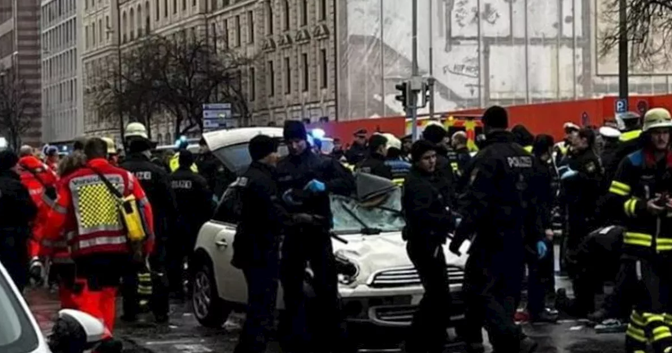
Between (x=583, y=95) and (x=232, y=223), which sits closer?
(x=232, y=223)

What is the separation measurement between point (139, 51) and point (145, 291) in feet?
201

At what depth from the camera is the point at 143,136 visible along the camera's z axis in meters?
14.9

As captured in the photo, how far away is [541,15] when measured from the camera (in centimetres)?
6667

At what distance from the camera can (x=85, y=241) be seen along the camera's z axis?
11.2 metres

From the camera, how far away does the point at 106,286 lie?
36.7 ft

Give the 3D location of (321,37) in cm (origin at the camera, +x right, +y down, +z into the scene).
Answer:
(-64, -616, 6732)

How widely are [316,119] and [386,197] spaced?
54126 mm

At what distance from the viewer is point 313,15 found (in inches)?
2700

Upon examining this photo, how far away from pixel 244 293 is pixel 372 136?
17.3 ft

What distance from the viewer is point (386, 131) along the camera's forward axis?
46.1 m

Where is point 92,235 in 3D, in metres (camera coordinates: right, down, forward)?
(-1.80, 0.43, 11.17)

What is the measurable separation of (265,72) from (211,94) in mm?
2986

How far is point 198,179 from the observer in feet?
54.1

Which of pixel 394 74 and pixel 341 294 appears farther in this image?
pixel 394 74

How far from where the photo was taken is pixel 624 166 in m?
10.7

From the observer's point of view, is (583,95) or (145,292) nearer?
(145,292)

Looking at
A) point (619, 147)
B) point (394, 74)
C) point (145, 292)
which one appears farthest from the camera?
point (394, 74)

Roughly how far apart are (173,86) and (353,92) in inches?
428

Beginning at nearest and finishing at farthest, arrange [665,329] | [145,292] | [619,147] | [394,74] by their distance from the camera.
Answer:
[665,329] < [619,147] < [145,292] < [394,74]

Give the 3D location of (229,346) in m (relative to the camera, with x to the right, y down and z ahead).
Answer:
(-0.94, 1.49, 13.31)

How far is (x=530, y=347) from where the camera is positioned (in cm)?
1049

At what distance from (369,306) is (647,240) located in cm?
253
